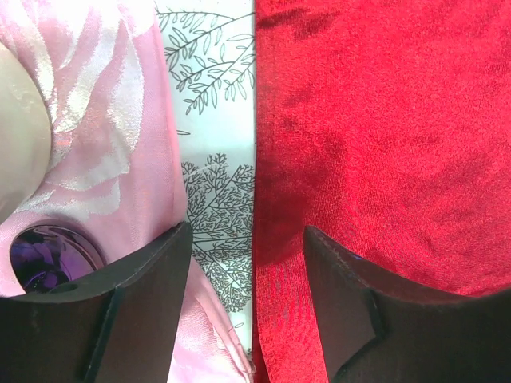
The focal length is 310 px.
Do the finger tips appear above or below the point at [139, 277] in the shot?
The finger tips appear above the point at [139, 277] in the shot.
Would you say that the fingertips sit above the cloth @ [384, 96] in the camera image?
No.
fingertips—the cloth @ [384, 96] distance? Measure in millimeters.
The gap from the gripper tips to the cloth @ [384, 96] is around 87 mm.
